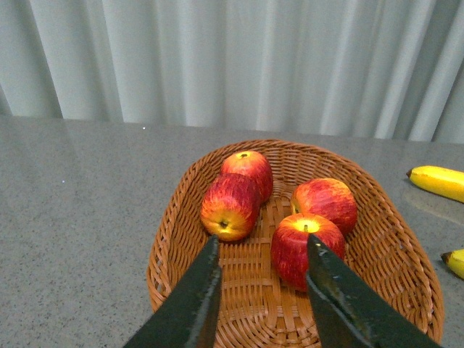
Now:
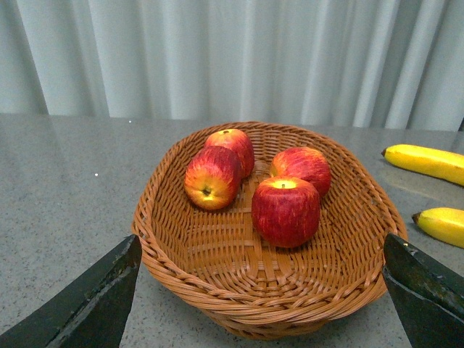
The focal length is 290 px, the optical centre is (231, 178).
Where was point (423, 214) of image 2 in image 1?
[455, 255]
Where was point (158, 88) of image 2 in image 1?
[173, 93]
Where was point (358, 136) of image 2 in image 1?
[380, 150]
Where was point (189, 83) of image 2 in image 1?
[205, 89]
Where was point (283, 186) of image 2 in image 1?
[305, 228]
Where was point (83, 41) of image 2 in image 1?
[97, 45]
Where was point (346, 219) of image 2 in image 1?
[370, 259]
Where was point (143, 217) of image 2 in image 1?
[159, 261]
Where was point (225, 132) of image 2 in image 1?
[243, 155]
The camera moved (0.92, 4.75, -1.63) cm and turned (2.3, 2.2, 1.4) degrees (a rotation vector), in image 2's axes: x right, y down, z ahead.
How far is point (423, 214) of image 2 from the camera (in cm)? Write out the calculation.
In image 1: (455, 255)
Lens distortion: small
With the camera's turn undone = (455, 255) rotated by (-2.3, -2.2, -1.4) degrees = (442, 260)
Shift in y = 260 - 214 = 46 px
Pixels from centre = 260 - 178 = 82 px
Depth = (focal length * move down - pixels from centre * move ahead) / shift = (290 * 4.75 - 82 * (-1.63)) / 46 = (1377.5 - (-133.66)) / 46 = 1511.16 / 46 = 32.9 cm
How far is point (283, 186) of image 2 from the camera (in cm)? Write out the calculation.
In image 1: (305, 228)
Lens distortion: small
With the camera's turn undone = (305, 228) rotated by (-2.3, -2.2, -1.4) degrees = (295, 238)
Shift in y = 238 - 186 = 52 px
Pixels from centre = 238 - 178 = 60 px
Depth = (focal length * move down - pixels from centre * move ahead) / shift = (290 * 4.75 - 60 * (-1.63)) / 52 = (1377.5 - (-97.8)) / 52 = 1475.3 / 52 = 28.4 cm
